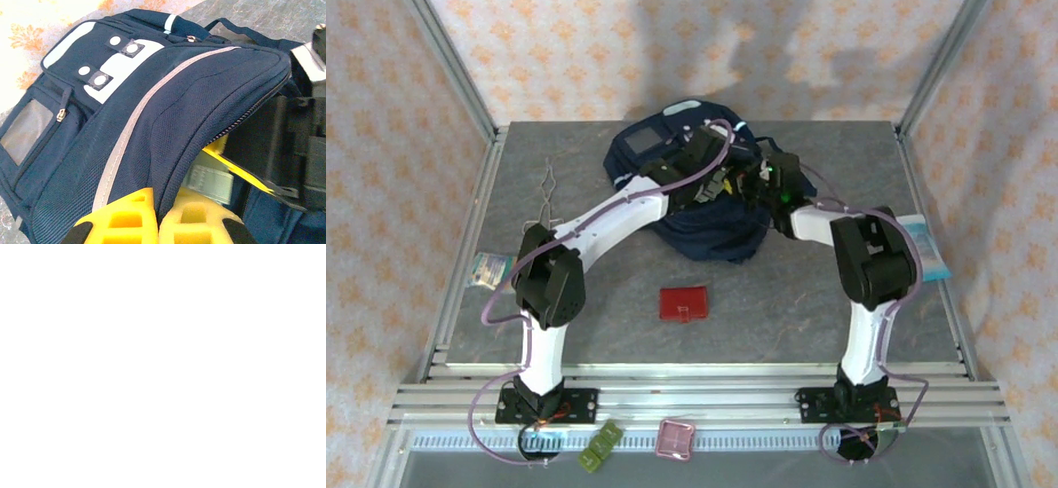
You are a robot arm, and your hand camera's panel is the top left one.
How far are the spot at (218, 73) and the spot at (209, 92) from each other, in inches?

0.7 in.

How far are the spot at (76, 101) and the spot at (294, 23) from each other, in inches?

14.5 in.

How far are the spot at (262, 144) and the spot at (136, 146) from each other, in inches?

3.1 in.

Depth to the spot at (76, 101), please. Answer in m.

0.255 m.

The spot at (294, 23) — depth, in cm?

33.2 cm.

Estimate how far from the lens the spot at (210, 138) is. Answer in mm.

86 mm.

